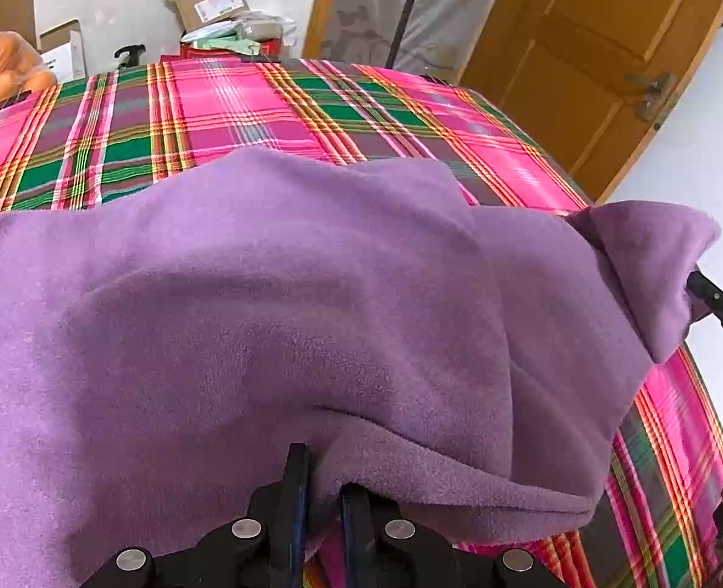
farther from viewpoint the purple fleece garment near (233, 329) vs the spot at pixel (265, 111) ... the spot at pixel (265, 111)
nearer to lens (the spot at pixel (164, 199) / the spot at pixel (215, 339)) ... the spot at pixel (215, 339)
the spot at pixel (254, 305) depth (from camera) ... 13.3 centimetres
